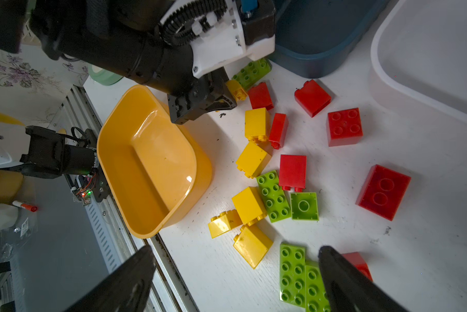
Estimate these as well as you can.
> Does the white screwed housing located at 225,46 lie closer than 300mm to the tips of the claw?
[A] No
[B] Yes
[B] Yes
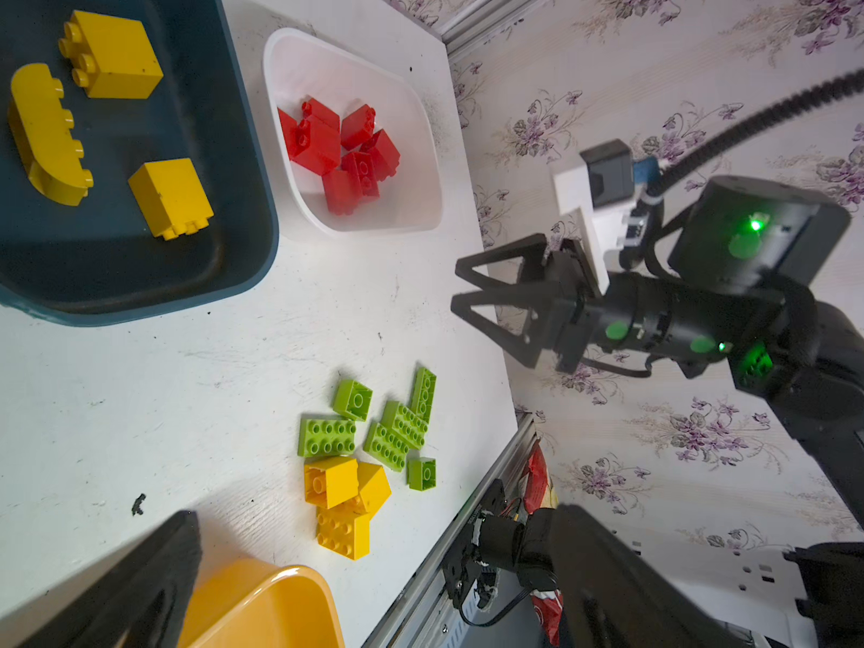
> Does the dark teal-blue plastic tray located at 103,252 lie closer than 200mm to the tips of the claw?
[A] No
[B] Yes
[A] No
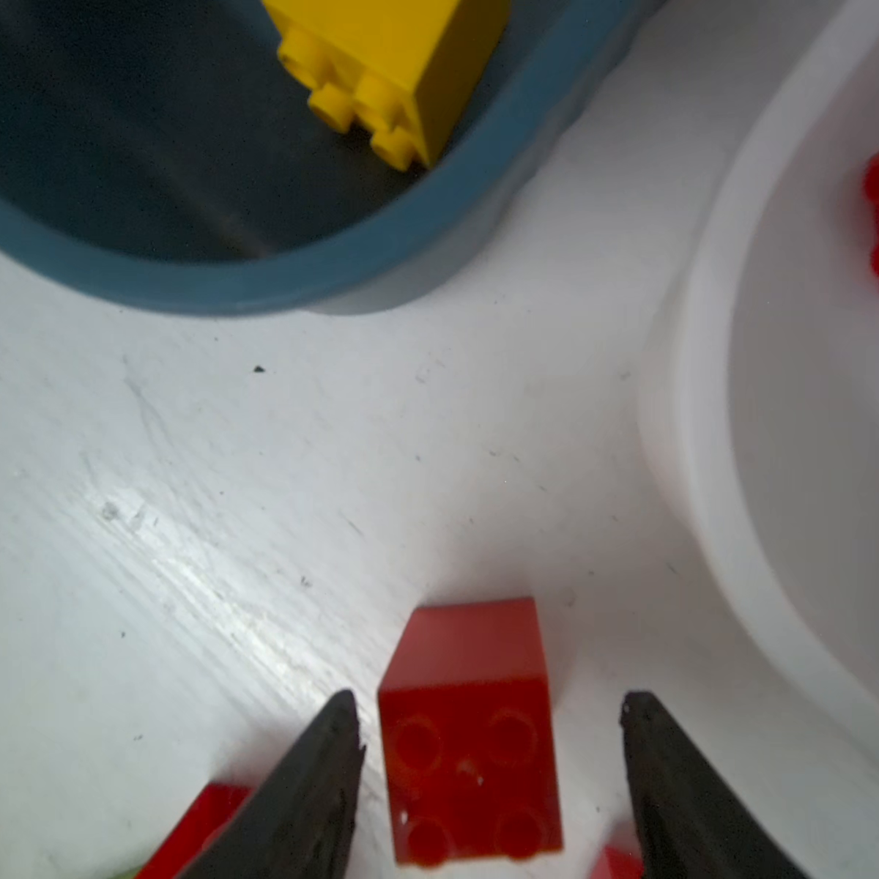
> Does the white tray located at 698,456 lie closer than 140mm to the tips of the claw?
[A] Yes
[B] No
[A] Yes
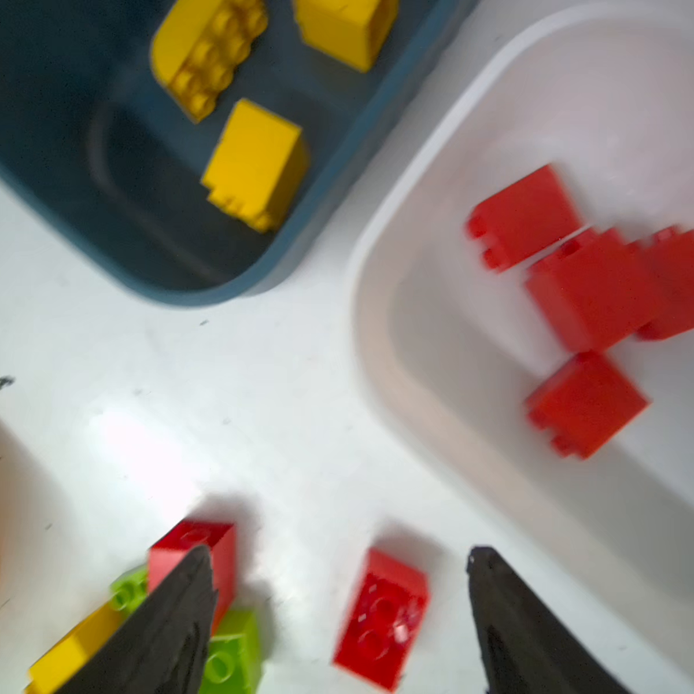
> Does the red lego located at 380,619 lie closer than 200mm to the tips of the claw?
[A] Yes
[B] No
[A] Yes
